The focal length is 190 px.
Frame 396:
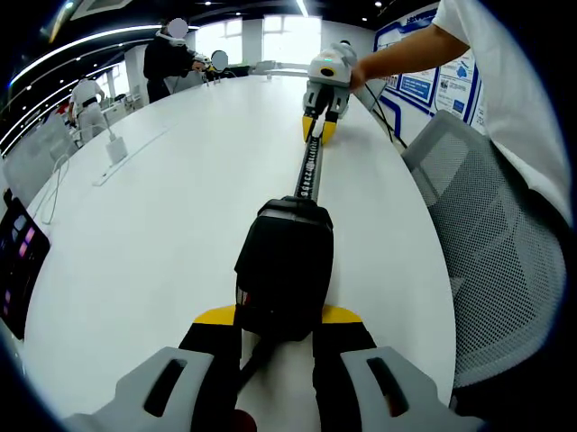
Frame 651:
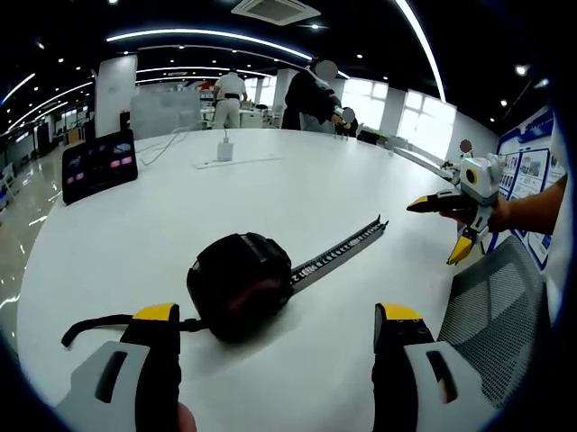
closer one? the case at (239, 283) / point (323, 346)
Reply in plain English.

Of the case at (239, 283) and point (323, 346), the lower depth value goes to the case at (239, 283).

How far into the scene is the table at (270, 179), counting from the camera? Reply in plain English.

The z-distance from the camera to the table at (270, 179) is 17.9 inches.

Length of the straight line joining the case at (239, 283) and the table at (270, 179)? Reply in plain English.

The actual distance between the case at (239, 283) and the table at (270, 179) is close to 14.4 inches.

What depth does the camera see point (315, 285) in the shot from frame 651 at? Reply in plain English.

From where the picture was taken, point (315, 285) in the shot from frame 651 is about 8.5 inches away.

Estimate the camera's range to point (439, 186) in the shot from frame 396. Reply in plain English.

By my estimate, point (439, 186) in the shot from frame 396 is 10.4 inches from the camera.

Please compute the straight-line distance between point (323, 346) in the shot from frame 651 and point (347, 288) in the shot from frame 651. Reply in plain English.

The distance from point (323, 346) in the shot from frame 651 to point (347, 288) in the shot from frame 651 is 3.3 inches.

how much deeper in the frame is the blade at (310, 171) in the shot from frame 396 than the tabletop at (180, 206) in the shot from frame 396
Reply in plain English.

The distance from the camera to the blade at (310, 171) in the shot from frame 396 minus the distance to the tabletop at (180, 206) in the shot from frame 396 comes out to 1.6 inches.

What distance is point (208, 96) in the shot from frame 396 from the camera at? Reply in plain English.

Point (208, 96) in the shot from frame 396 appears at a camera distance of 28.0 inches.

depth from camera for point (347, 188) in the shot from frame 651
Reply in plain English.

Point (347, 188) in the shot from frame 651 sits 19.4 inches from the camera.

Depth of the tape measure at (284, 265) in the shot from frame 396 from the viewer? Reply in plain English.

Seen from the camera, the tape measure at (284, 265) in the shot from frame 396 lies at a depth of 3.1 inches.

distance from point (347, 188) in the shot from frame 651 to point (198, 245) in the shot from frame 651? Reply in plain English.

Between point (347, 188) in the shot from frame 651 and point (198, 245) in the shot from frame 651, the distance is 15.8 inches.

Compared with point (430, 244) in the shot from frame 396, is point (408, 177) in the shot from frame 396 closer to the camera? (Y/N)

N

